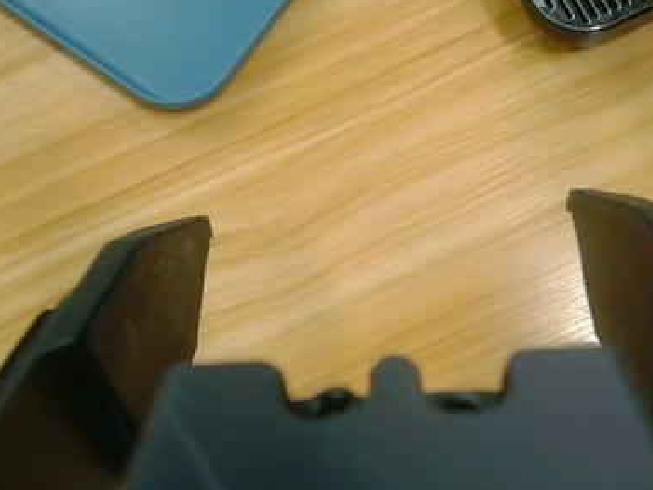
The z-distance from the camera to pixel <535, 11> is 26.0 centimeters.
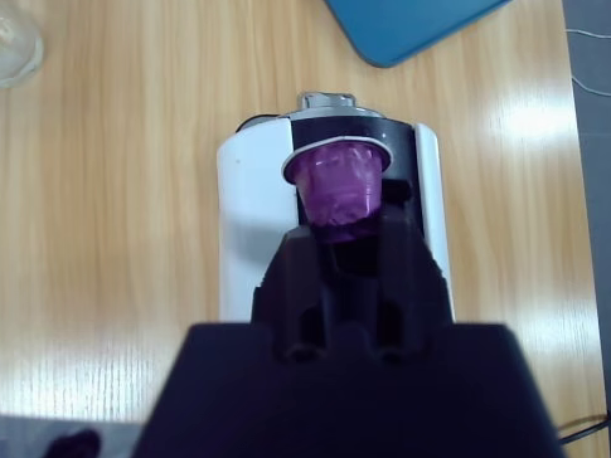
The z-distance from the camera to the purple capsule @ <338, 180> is 10.9 centimeters.
